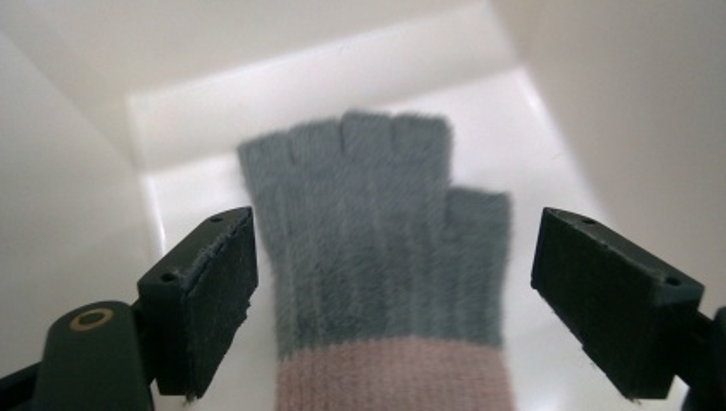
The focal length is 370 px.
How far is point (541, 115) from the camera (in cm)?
19.5
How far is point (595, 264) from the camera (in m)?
0.078
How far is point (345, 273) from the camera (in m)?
0.170
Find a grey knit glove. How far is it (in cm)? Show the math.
Position in the image: (377, 249)
Edge pixels: (270, 262), (506, 260)
Size in the image = sqrt((506 - 270)^2 + (262 - 260)^2) = 236 px
Physical size ≈ 11.0 cm
Depth = focal length * physical size / size in the image = 370 * 11.0 / 236 = 17.2 cm
